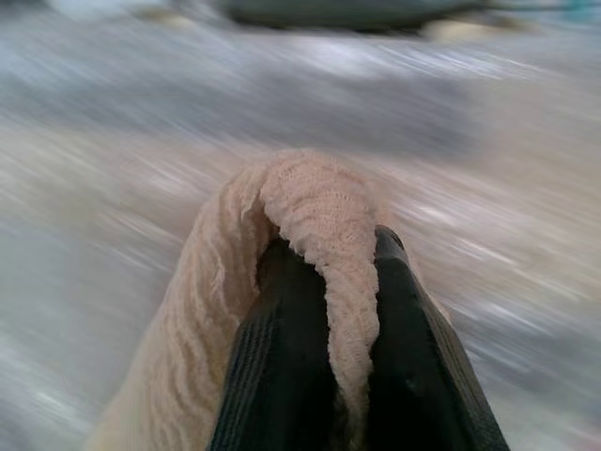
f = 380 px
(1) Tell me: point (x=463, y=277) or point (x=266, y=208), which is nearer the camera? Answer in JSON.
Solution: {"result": "point (x=266, y=208)"}
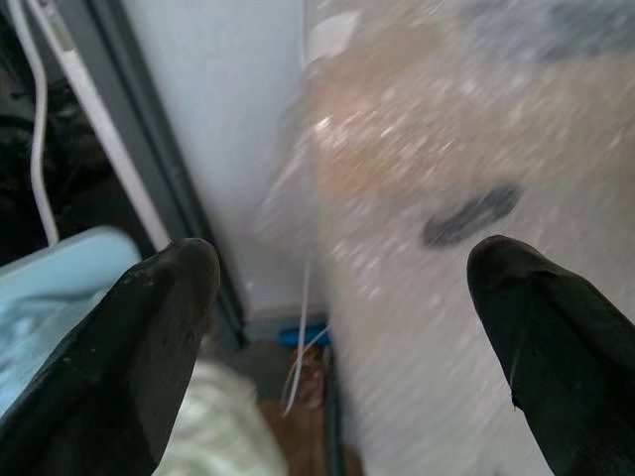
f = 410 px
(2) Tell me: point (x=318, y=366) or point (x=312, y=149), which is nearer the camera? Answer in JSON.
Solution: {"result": "point (x=312, y=149)"}
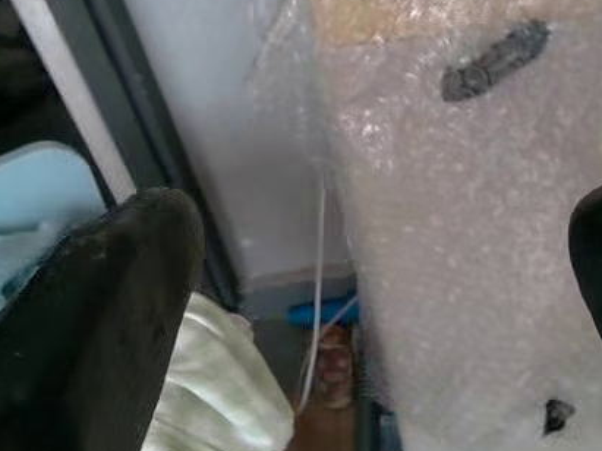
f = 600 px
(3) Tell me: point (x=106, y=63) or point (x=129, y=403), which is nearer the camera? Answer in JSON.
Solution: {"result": "point (x=129, y=403)"}
